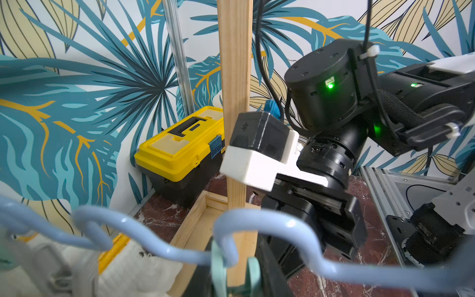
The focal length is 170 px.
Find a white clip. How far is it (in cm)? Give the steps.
Location: (373, 51)
Edge pixels: (361, 59), (379, 47)
Apparent size = sqrt((379 - 361)^2 + (59 - 47)^2) = 22 px
True size ≈ 1.8 cm
Depth = focal length * true size / apparent size = 170 * 1.8 / 22 = 13.9 cm
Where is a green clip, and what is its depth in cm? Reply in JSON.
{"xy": [218, 277], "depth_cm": 6.5}
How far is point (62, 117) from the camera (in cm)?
34.9
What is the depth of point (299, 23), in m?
0.48
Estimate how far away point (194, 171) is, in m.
0.48
